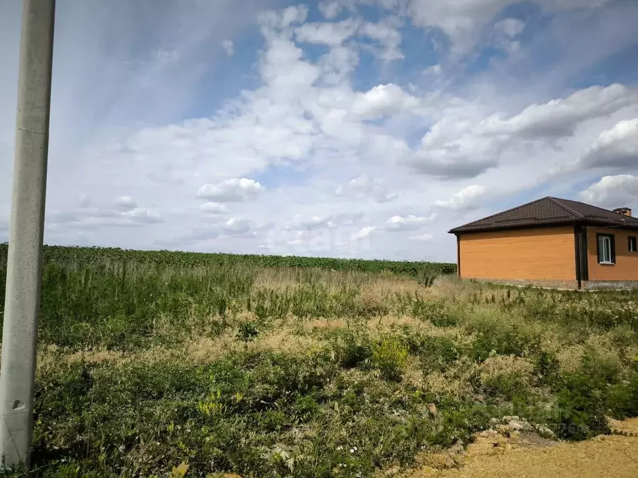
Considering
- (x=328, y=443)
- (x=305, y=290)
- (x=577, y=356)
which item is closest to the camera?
(x=328, y=443)

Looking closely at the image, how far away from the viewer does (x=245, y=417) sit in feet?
12.6

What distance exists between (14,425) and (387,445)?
265 centimetres

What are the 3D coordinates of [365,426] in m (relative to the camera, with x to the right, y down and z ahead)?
(0.42, 1.69, 3.79)

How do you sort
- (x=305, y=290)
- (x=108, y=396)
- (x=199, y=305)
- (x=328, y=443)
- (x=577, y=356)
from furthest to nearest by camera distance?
(x=305, y=290), (x=199, y=305), (x=577, y=356), (x=108, y=396), (x=328, y=443)

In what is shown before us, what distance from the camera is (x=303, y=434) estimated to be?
3.71 m

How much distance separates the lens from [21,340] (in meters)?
2.70

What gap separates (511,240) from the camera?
2211 cm

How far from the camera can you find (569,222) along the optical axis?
64.6 ft

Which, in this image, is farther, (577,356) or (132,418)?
(577,356)

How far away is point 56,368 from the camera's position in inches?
198

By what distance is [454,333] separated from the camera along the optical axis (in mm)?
7742

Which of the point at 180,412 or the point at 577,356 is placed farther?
the point at 577,356

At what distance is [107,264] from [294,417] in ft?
34.0

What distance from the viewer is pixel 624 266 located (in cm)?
2197

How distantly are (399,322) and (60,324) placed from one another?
6275mm

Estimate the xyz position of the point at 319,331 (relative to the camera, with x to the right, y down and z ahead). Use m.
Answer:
(0.01, 1.61, 7.33)

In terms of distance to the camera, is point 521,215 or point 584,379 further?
point 521,215

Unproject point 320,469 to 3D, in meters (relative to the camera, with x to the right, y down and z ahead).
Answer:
(0.01, 1.67, 3.04)

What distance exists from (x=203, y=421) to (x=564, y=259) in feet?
67.7

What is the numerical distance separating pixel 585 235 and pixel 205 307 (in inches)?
729

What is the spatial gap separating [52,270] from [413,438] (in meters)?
9.53

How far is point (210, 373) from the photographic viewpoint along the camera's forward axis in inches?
190
